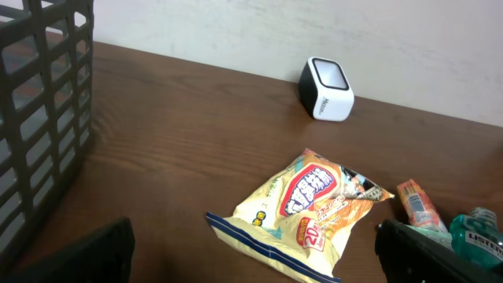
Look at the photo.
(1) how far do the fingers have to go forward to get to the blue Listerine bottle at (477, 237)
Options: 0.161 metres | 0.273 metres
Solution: 0.161 metres
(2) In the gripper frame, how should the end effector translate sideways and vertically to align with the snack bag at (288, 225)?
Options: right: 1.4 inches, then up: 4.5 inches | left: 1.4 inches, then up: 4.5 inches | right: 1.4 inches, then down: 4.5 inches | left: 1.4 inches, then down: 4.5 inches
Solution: right: 1.4 inches, then down: 4.5 inches
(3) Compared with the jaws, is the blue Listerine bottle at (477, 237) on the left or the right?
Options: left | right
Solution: right
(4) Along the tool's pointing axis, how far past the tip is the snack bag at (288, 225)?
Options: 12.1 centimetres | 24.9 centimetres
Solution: 12.1 centimetres
